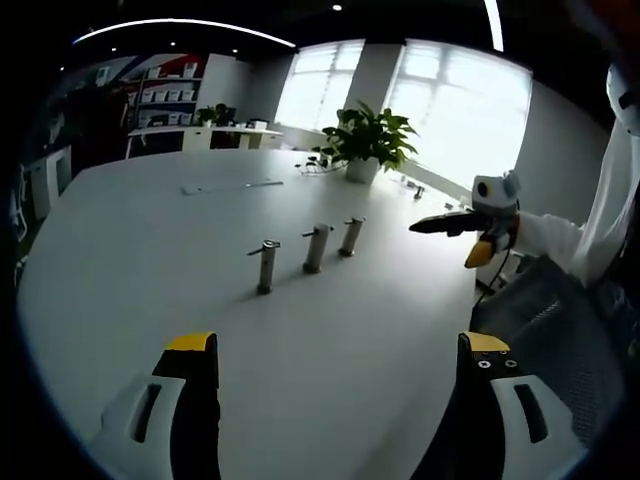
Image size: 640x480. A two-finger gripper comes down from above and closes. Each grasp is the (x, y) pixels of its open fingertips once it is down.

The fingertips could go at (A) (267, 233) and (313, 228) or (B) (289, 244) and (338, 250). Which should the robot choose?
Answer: B

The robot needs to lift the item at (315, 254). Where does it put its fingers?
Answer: [[290, 252], [337, 244]]

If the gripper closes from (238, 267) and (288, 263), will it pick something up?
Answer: Yes

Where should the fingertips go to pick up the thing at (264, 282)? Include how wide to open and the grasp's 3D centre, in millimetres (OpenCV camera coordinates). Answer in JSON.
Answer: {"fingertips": [[243, 268], [285, 267]], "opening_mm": 46, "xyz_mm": [-72, 24, 215]}

